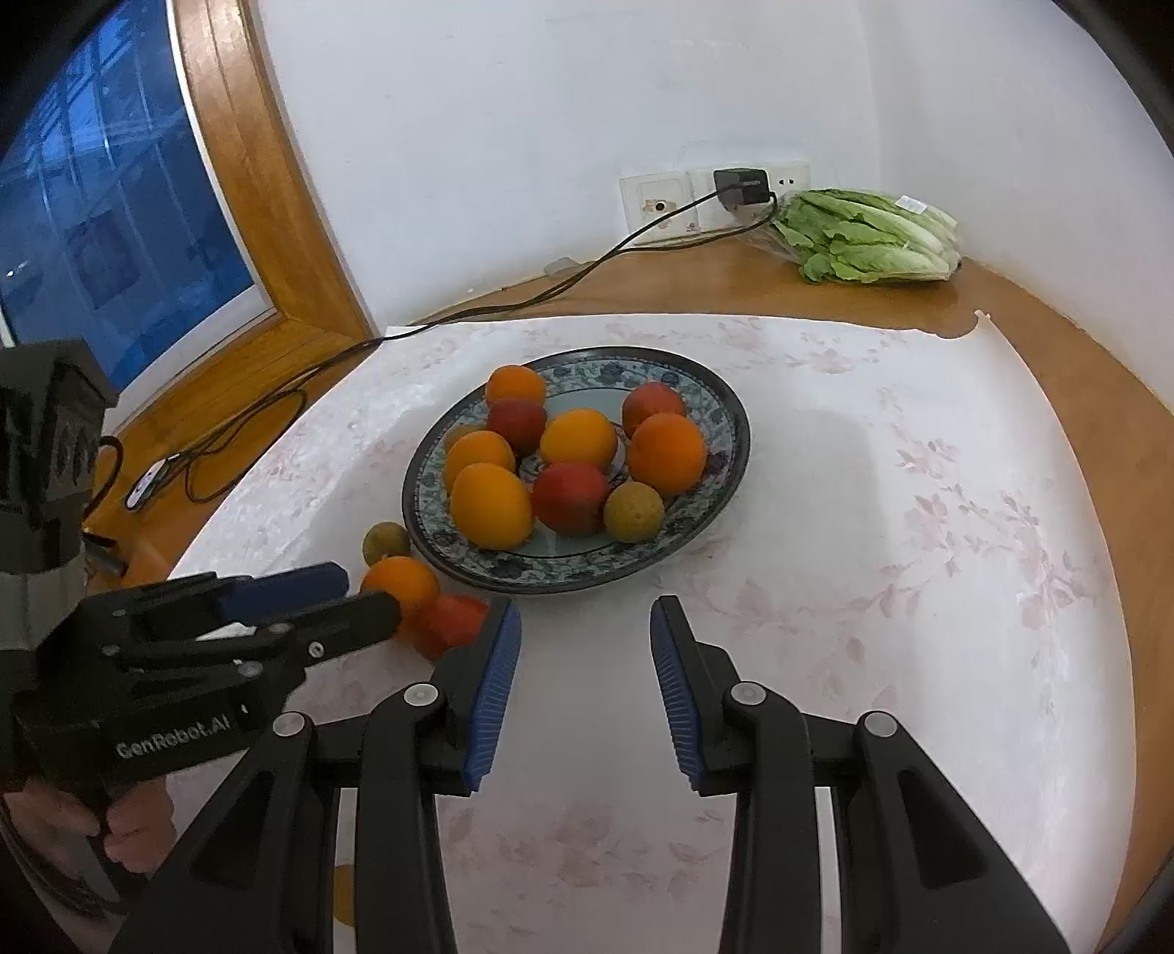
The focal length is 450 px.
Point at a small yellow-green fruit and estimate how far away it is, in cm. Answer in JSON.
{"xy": [633, 511], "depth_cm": 17.3}
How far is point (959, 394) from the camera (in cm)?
20.7
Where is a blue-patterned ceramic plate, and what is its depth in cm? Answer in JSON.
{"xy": [596, 379], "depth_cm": 27.4}
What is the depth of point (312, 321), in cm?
43.5
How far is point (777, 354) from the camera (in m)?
0.27
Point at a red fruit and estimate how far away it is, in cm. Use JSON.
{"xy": [569, 494], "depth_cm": 17.8}
